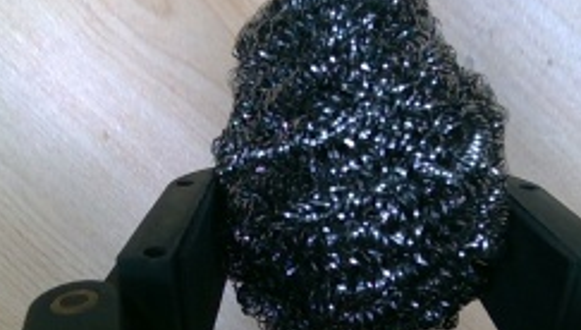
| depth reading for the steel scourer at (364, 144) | 7.8 cm |
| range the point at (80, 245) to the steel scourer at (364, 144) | 11.5 cm |
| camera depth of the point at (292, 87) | 8.4 cm |
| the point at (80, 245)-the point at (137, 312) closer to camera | the point at (137, 312) |
